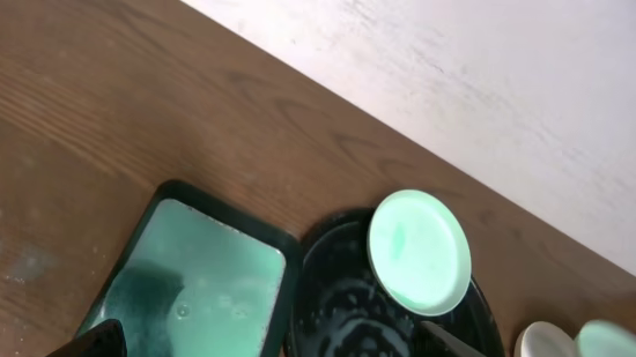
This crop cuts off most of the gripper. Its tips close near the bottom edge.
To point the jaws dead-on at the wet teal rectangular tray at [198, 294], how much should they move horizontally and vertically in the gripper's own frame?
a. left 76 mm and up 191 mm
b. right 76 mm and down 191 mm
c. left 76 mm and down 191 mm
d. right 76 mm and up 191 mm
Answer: c
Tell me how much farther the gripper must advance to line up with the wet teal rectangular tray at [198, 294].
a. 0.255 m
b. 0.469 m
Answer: a
